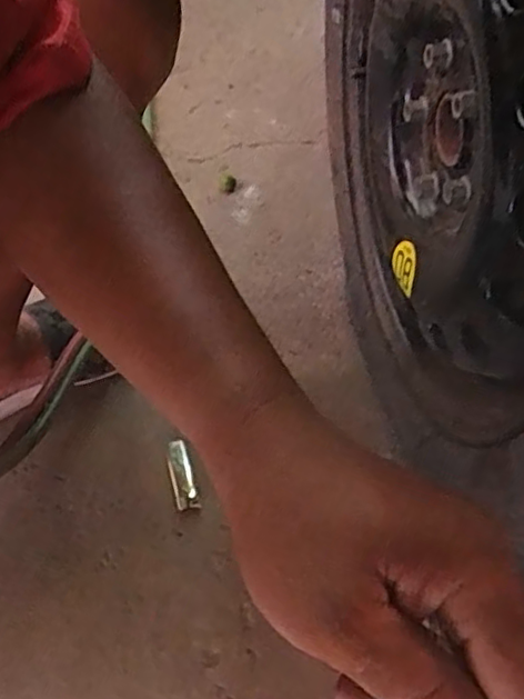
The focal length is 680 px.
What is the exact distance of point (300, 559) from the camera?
8.63 inches

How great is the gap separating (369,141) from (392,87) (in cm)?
8.1

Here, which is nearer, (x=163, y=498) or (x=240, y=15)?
(x=163, y=498)

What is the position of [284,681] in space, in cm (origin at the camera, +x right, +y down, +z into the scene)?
(2.0, 30.0, 61.3)

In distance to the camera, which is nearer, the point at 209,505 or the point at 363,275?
the point at 209,505

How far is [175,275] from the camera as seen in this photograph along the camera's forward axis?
29.3 centimetres

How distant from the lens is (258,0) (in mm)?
1202

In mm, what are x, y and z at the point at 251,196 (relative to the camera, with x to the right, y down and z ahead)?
(-15, -214, 950)

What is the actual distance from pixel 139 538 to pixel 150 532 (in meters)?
0.012

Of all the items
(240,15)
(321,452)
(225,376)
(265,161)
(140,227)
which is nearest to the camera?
(321,452)

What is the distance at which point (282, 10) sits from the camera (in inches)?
45.75

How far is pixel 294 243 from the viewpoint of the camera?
0.898 m

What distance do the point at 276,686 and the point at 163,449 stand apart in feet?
0.856

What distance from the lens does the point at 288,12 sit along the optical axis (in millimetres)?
1155

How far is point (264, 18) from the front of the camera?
117.9 centimetres

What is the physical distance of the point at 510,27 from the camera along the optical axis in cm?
41.1

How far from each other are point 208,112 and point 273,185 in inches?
7.07

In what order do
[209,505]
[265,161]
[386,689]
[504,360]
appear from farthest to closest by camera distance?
[265,161]
[209,505]
[504,360]
[386,689]

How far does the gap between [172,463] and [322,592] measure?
1.727 feet

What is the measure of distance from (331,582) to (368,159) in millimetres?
570

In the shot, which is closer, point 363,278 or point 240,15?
point 363,278

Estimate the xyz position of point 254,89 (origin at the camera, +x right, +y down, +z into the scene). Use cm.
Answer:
(-1.1, -40.0, 105.1)

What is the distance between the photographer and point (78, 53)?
1.044 feet
